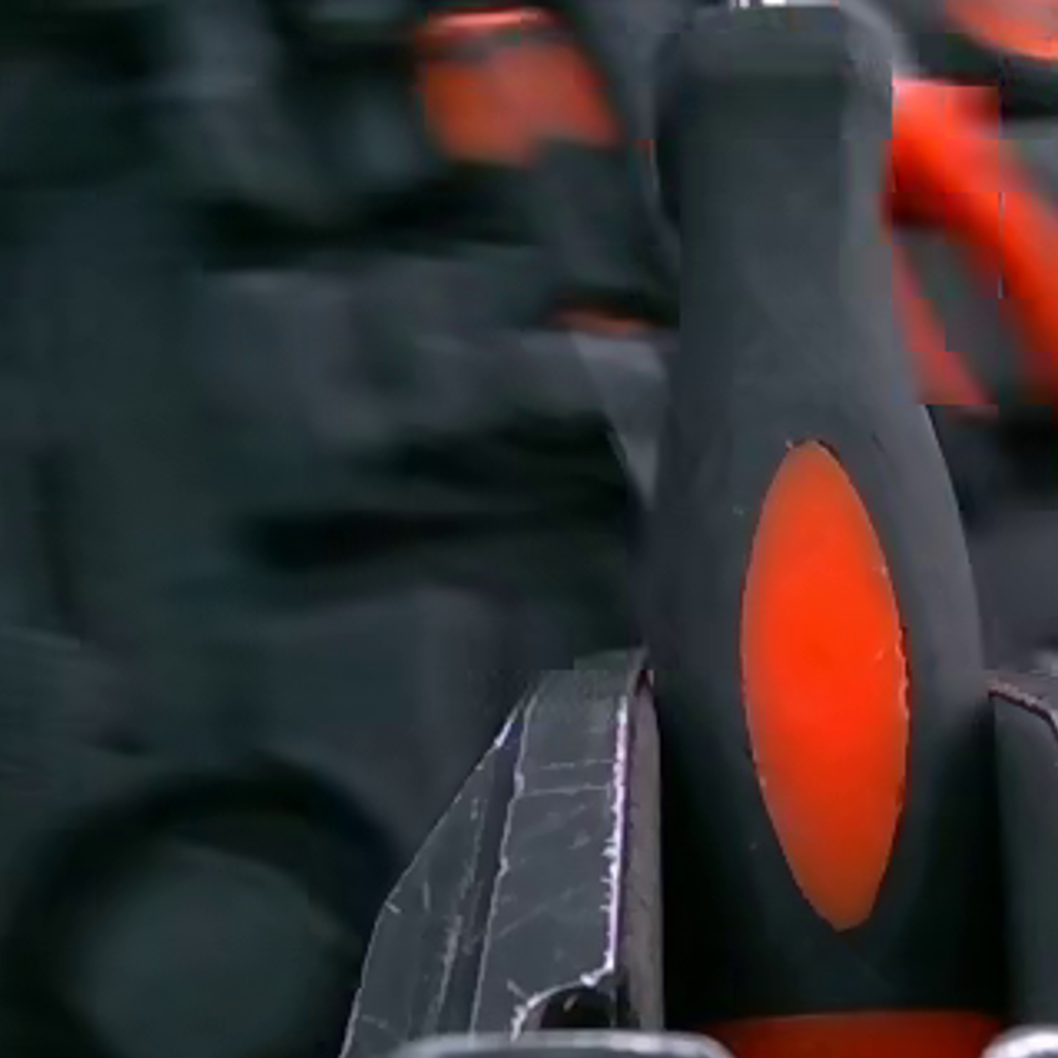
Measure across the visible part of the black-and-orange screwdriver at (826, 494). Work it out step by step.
True span ≈ 2.0 cm
Edge pixels: (655, 506), (949, 487)
Span in the image = √((949 − 655)² + (506 − 487)²) = 295 px
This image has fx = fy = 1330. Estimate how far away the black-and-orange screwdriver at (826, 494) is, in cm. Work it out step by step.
Distance = focal length × true span ÷ span in the image = 1330 × 2.0 ÷ 295 = 9.0 cm
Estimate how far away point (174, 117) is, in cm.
24.8
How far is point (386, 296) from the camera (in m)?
0.23
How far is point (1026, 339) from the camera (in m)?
0.24
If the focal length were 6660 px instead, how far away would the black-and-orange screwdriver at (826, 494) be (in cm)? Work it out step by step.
Distance = focal length × true span ÷ span in the image = 6660 × 2.0 ÷ 295 = 45.2 cm
